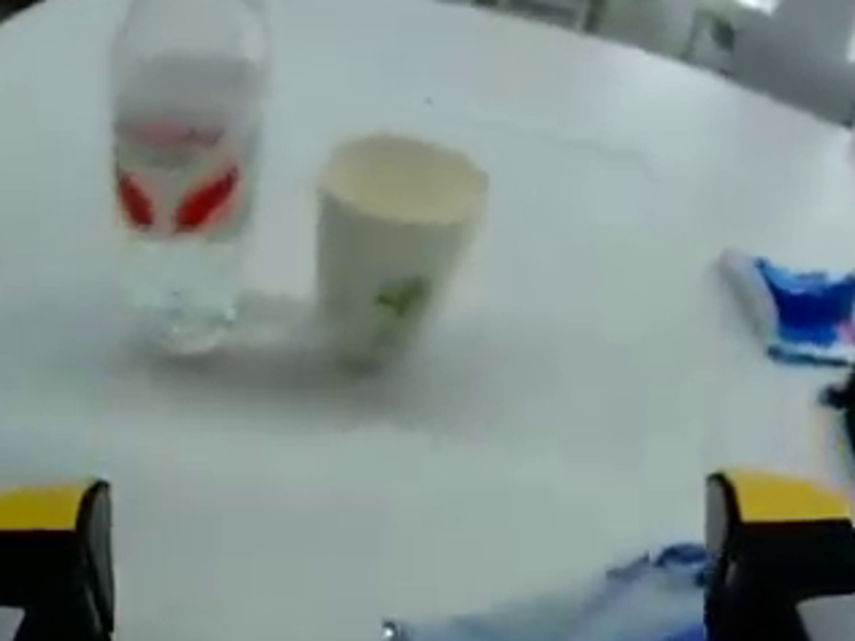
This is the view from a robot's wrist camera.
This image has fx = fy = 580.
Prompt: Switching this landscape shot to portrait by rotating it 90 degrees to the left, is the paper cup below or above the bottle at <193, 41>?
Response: above

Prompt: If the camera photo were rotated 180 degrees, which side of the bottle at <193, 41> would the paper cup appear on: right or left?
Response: left

